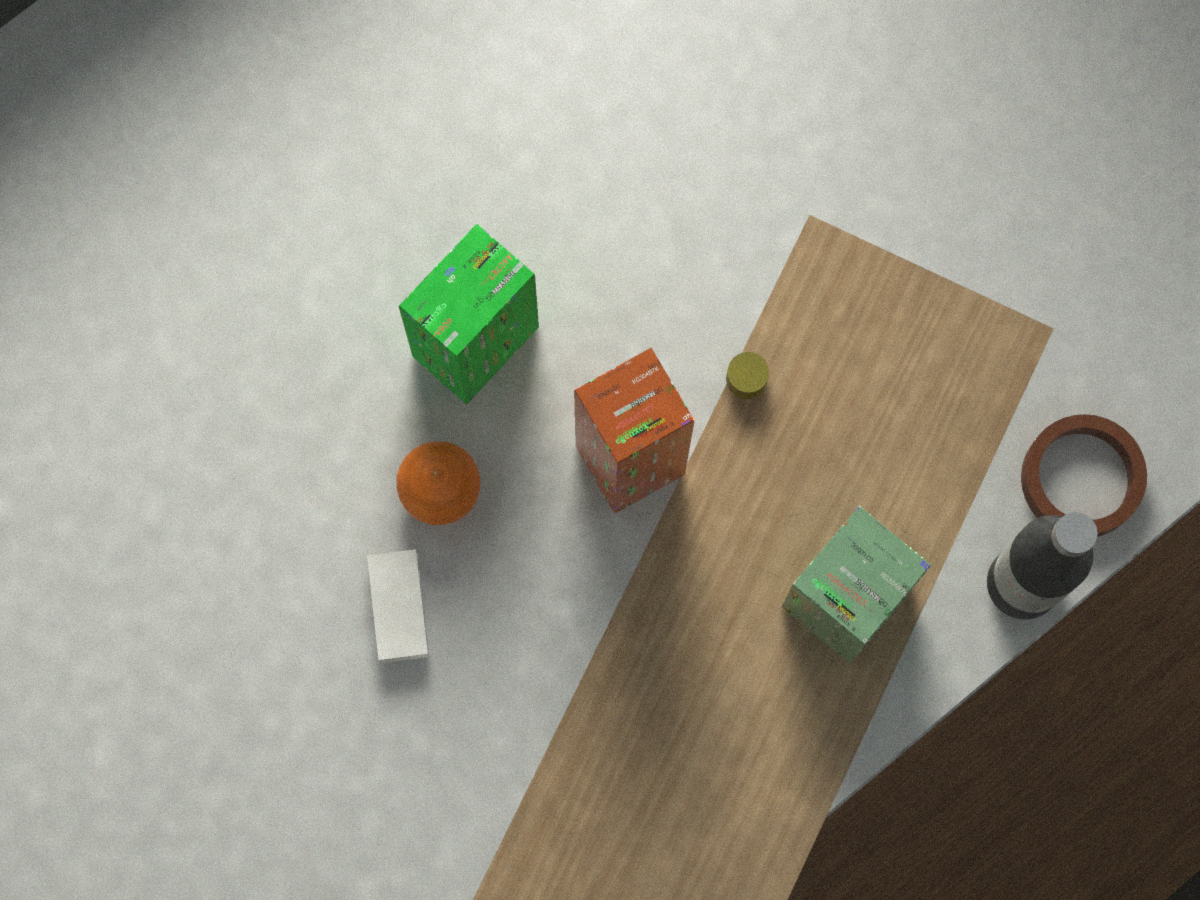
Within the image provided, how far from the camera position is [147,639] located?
2069 mm

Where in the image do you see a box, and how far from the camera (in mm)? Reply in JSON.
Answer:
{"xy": [471, 313], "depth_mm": 1960}

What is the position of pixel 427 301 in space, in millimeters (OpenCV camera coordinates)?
(-131, -113, 1962)

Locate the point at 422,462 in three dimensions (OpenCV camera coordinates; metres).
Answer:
(-0.141, 0.010, 2.040)

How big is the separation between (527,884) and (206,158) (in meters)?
0.658

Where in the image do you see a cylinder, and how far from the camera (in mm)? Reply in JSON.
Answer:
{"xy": [747, 375], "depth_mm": 2091}

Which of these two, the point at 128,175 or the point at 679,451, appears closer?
the point at 679,451

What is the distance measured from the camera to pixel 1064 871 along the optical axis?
2951 mm

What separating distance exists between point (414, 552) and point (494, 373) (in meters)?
0.164

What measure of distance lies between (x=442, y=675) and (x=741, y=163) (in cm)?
49.5

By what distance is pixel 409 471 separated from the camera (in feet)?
6.698

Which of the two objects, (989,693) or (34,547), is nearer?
(34,547)

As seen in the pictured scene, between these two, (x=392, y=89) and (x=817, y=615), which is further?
(x=392, y=89)

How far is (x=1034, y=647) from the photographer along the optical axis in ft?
9.858

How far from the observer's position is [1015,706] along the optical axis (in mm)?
2990

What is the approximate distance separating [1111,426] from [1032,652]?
958 millimetres

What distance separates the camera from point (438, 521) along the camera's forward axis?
2051mm

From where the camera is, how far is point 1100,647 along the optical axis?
3005 millimetres

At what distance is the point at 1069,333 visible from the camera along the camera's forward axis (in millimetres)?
2125
